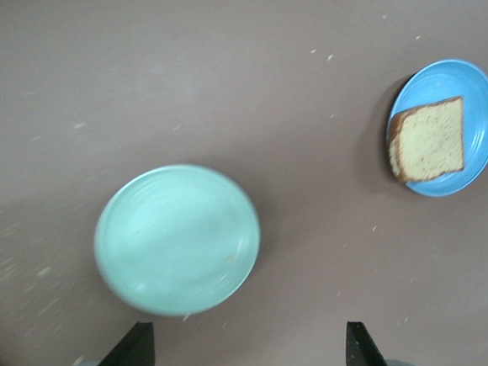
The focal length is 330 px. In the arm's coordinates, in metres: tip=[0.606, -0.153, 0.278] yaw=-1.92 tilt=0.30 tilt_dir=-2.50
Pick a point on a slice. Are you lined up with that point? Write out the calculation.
Slice: pixel (425, 132)
Going straight down, the gripper lands at: (209, 202)
Error right in the picture ~ 0.304 m
Error up in the picture ~ 0.082 m
Picture right, in the arm's axes = (cos(yaw), sin(yaw)) = (cos(-1.92), sin(-1.92)) = (-0.342, -0.940)
Picture up, in the arm's axes = (-sin(yaw), cos(yaw)) = (0.940, -0.342)
Move = error right * picture right + error up * picture up = 0.304 * (-0.342, -0.940) + 0.082 * (0.940, -0.342) = (-0.027, -0.314) m
New position = tip + move = (0.606, -0.153) + (-0.027, -0.314) = (0.579, -0.467) m
Distance to move = sqrt((-0.027)**2 + (-0.314)**2) = 0.315 m
Lined up (within 0.02 m)? 0.315 >= 0.02, so no
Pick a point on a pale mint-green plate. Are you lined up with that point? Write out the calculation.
Pale mint-green plate: pixel (177, 246)
Going straight down, the gripper lands at: (209, 202)
Error right in the picture ~ -0.047 m
Error up in the picture ~ -0.056 m
Picture right, in the arm's axes = (cos(yaw), sin(yaw)) = (cos(-1.92), sin(-1.92)) = (-0.342, -0.940)
Picture up, in the arm's axes = (-sin(yaw), cos(yaw)) = (0.940, -0.342)
Move = error right * picture right + error up * picture up = -0.047 * (-0.342, -0.940) + (-0.056) * (0.940, -0.342) = (-0.037, 0.063) m
New position = tip + move = (0.606, -0.153) + (-0.037, 0.063) = (0.569, -0.090) m
Distance to move = sqrt((-0.037)**2 + 0.063**2) = 0.073 m
Lined up (within 0.02 m)? 0.073 >= 0.02, so no
